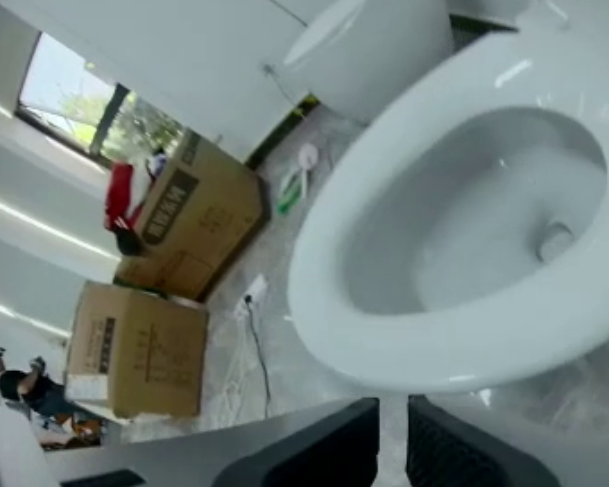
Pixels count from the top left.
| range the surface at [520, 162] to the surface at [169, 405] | 1.63 metres |
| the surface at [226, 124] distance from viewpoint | 1.79 metres |
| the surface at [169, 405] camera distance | 1.22 metres |
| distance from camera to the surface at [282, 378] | 0.92 metres |
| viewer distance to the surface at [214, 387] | 1.27 metres |
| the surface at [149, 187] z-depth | 1.27 metres |
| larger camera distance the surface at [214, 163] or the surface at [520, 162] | the surface at [214, 163] |
